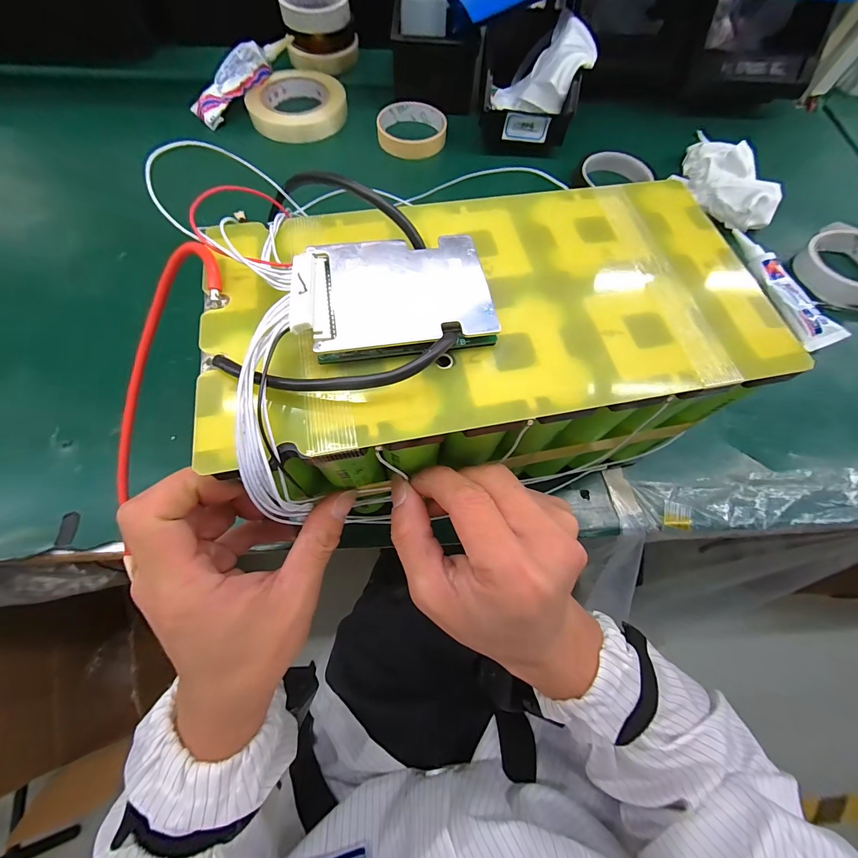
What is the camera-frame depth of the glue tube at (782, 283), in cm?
36.2
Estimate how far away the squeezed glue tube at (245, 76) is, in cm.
45.1
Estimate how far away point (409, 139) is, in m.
0.449
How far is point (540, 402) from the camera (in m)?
0.155
